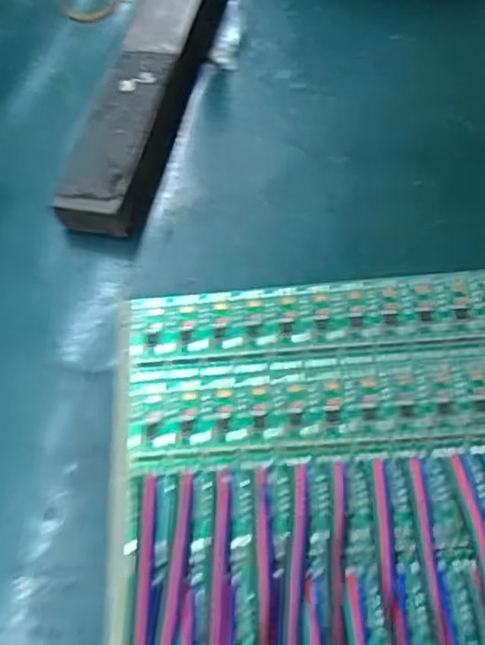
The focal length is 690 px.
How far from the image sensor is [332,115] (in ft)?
0.96

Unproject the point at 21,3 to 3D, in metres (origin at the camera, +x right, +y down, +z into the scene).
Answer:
(-0.116, -0.167, 0.348)

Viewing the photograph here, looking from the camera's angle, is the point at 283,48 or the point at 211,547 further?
the point at 283,48

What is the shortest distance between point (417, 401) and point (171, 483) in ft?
0.28

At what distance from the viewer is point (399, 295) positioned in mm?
249

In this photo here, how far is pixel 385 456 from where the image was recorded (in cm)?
22.7

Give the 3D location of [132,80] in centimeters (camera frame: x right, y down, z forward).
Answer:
(-4.6, -10.2, 28.5)

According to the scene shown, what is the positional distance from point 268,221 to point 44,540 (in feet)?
0.46

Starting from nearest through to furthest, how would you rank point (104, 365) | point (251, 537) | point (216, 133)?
point (251, 537) < point (104, 365) < point (216, 133)

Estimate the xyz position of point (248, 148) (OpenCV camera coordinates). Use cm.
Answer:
(0.2, -7.4, 28.9)

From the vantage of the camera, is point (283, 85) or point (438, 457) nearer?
point (438, 457)

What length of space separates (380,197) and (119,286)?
0.11m

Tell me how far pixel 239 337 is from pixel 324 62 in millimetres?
140

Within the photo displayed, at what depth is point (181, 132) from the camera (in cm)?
29.0

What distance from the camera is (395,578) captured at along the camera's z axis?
0.21 meters

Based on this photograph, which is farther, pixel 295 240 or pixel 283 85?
pixel 283 85

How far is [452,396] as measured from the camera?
0.23m

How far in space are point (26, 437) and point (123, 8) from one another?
0.22 metres

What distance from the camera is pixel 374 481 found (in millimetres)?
224

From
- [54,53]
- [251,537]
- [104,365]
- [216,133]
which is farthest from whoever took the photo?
[54,53]

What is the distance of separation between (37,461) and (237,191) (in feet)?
0.42

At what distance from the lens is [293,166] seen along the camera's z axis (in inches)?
11.11

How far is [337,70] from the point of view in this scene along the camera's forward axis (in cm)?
30.2
